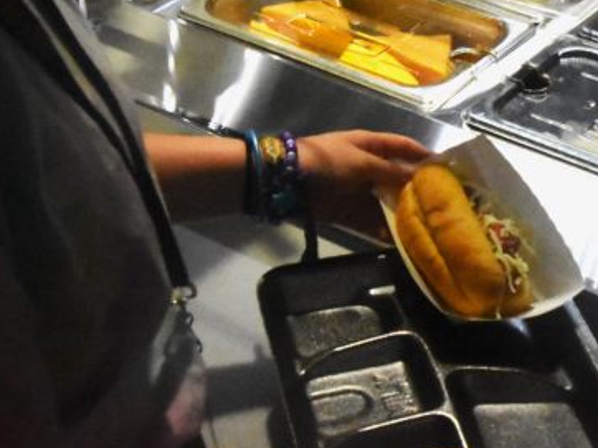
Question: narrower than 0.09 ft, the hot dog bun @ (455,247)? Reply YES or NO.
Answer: NO

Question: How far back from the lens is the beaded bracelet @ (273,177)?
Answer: 4 ft

